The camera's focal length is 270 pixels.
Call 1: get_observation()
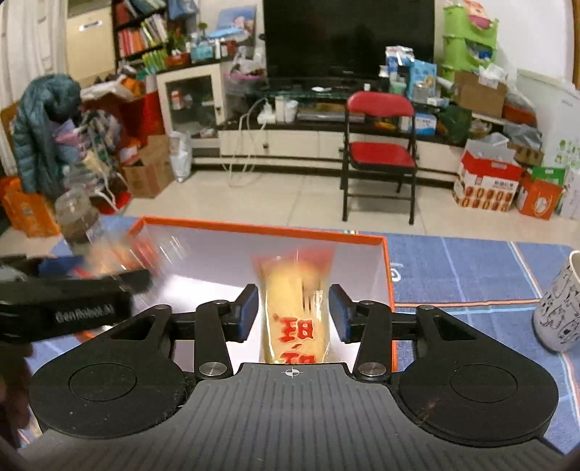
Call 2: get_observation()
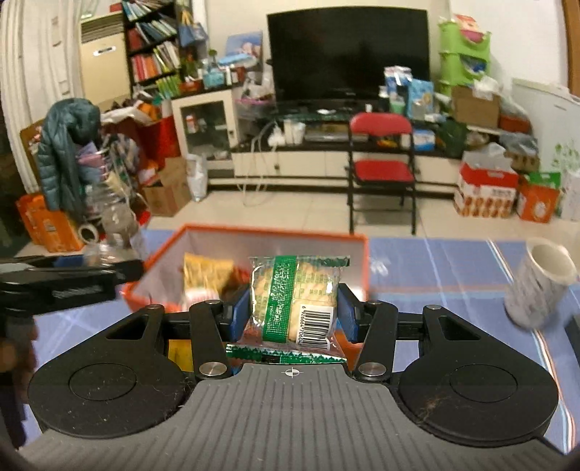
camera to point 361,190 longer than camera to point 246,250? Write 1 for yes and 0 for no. 1
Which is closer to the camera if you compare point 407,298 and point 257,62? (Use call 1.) point 407,298
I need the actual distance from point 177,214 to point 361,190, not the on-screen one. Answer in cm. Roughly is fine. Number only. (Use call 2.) 110
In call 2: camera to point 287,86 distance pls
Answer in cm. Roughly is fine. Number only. 161
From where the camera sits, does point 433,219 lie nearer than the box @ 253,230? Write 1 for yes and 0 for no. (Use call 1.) 0
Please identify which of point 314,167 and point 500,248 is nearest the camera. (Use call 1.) point 500,248
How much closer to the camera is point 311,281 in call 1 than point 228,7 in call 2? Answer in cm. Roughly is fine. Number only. 146
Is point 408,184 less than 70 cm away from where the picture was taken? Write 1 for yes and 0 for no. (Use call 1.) 0
